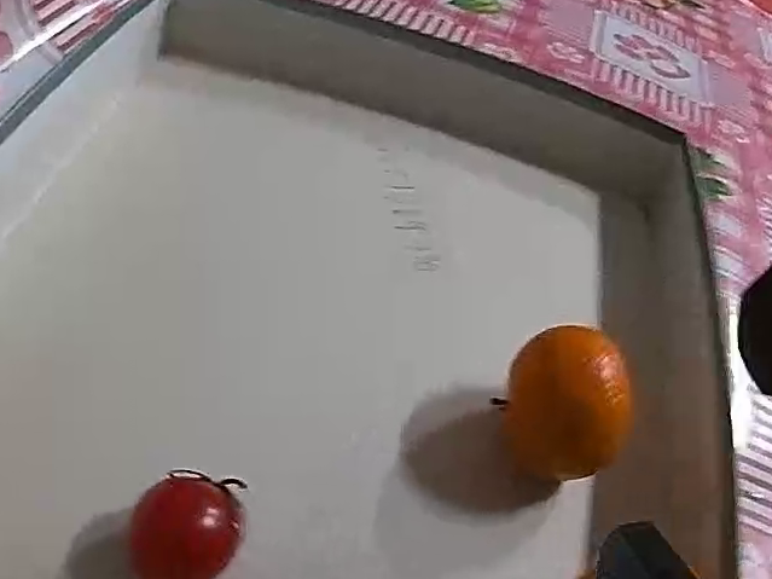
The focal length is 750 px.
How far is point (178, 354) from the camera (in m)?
0.193
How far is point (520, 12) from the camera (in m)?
0.368
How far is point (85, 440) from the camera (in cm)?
17.3
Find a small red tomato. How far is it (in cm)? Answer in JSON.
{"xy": [185, 530], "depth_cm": 14.2}
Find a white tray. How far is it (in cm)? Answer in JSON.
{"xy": [288, 164], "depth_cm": 24.8}
